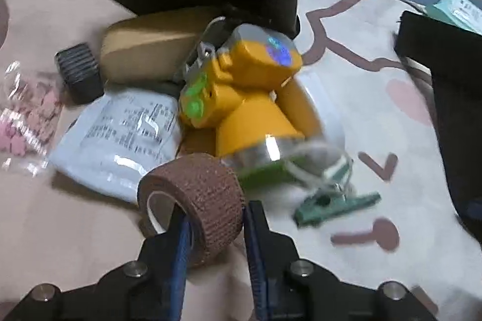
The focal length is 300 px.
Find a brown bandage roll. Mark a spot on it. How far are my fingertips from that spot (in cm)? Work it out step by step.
Where the fingertips would meet: at (214, 212), depth ≈ 13.1 cm
Brown bandage roll: at (197, 182), depth ≈ 11.3 cm
Ahead = object depth - fingertip depth = 11.3 - 13.1 = -1.8 cm
Right of the fingertips ≈ -0.6 cm
Down from the fingertips ≈ -1.6 cm
Total distance = sqrt(ahead^2 + right^2 + down^2) = sqrt((-1.8)^2 + (-0.6)^2 + (-1.6)^2) = 2.5 cm
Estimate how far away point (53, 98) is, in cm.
17.6
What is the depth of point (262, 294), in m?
0.07
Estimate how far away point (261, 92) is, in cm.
15.3
